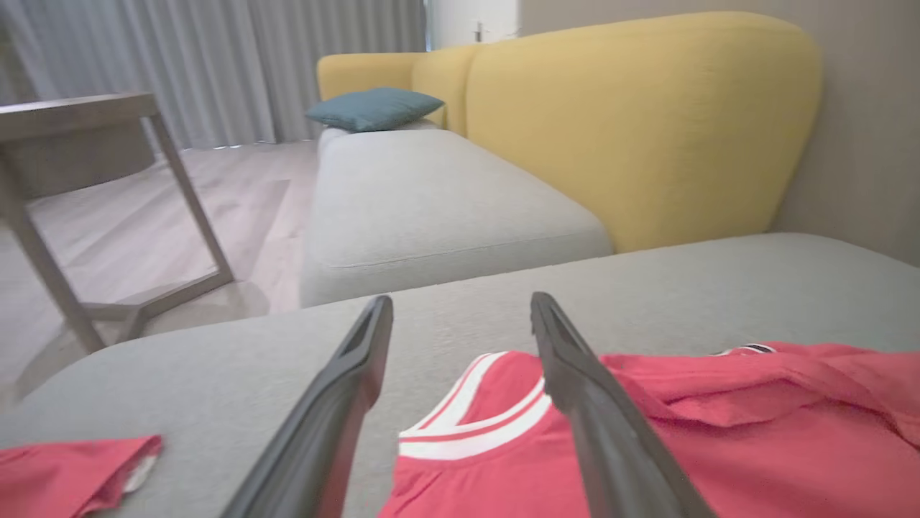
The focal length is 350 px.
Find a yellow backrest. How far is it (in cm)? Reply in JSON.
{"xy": [652, 110], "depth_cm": 57.9}
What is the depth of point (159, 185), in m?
2.16
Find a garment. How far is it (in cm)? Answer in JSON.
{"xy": [787, 425], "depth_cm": 19.9}
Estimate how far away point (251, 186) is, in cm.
208.5
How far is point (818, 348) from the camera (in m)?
0.24
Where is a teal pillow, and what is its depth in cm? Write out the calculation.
Pixel: (382, 108)
Endpoints: (308, 117), (443, 102)
Apparent size = sqrt((443 - 308)^2 + (117 - 102)^2) = 136 px
Actual size ≈ 64.9 cm
Depth = focal length * actual size / apparent size = 350 * 64.9 / 136 = 167.0 cm
